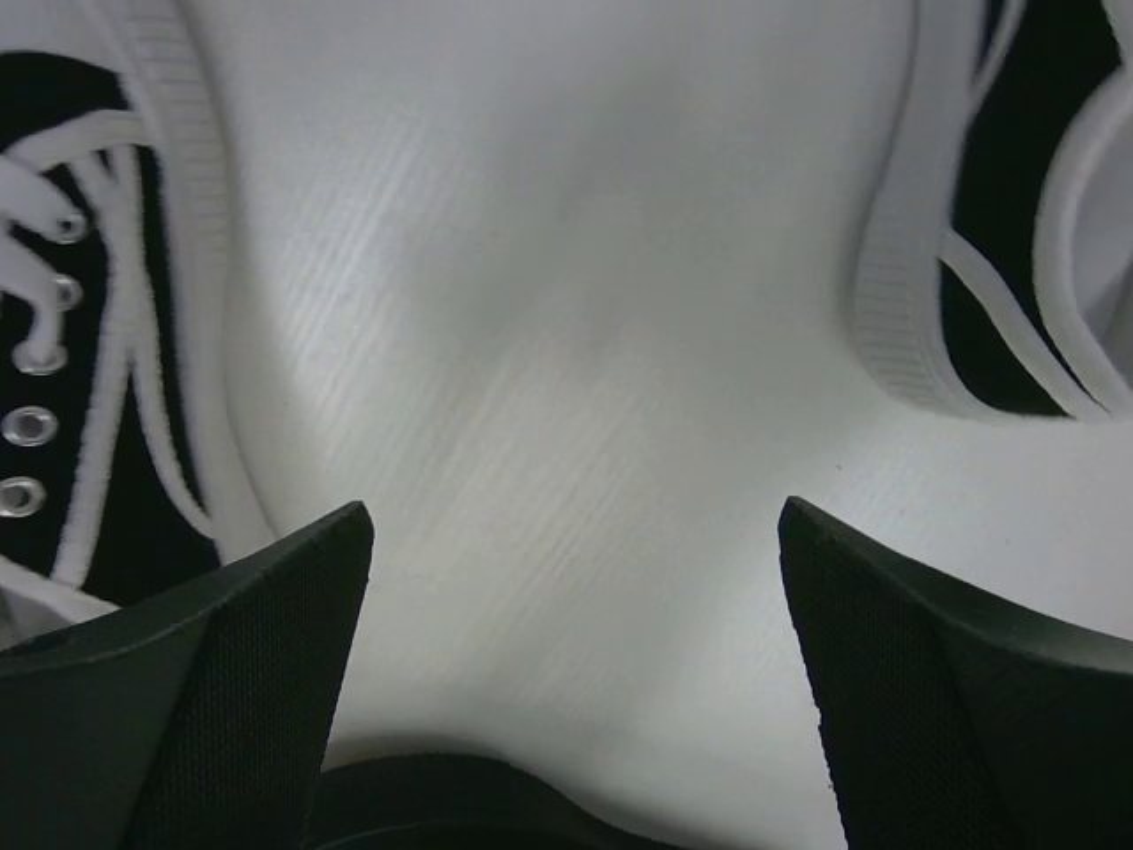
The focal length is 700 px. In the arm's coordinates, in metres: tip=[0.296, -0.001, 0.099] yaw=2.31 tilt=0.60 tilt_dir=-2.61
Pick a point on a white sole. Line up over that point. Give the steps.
White sole: at (144, 30)
Going straight down, the gripper lands at: (535, 408)
Gap right in the image ≈ -0.095 m
Gap up in the image ≈ 0.105 m
Image right, in the arm's axes = (cos(yaw), sin(yaw)) = (cos(2.31), sin(2.31)) = (-0.674, 0.739)
Image up, in the arm's axes = (-sin(yaw), cos(yaw)) = (-0.739, -0.674)
Move = gap right · image right + gap up · image up = -0.095 · (-0.674, 0.739) + 0.105 · (-0.739, -0.674) = (-0.014, -0.141) m
Target = tip + move = (0.296, -0.001) + (-0.014, -0.141) = (0.282, -0.142) m
Distance to move = √((-0.014)² + (-0.141)²) = 0.142 m
Lined up to begin with (within 0.02 m)? 0.142 ≥ 0.02, so no
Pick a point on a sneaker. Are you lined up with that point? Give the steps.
Sneaker: at (128, 500)
Going straight down, the gripper lands at: (535, 408)
Gap right in the image ≈ -0.105 m
Gap up in the image ≈ -0.005 m
Image right, in the arm's axes = (cos(yaw), sin(yaw)) = (cos(2.31), sin(2.31)) = (-0.674, 0.739)
Image up, in the arm's axes = (-sin(yaw), cos(yaw)) = (-0.739, -0.674)
Move = gap right · image right + gap up · image up = -0.105 · (-0.674, 0.739) + (-0.005) · (-0.739, -0.674) = (0.074, -0.074) m
Target = tip + move = (0.296, -0.001) + (0.074, -0.074) = (0.370, -0.075) m
Distance to move = √(0.074² + (-0.074)²) = 0.105 m
Lined up (within 0.02 m)? 0.105 ≥ 0.02, so no
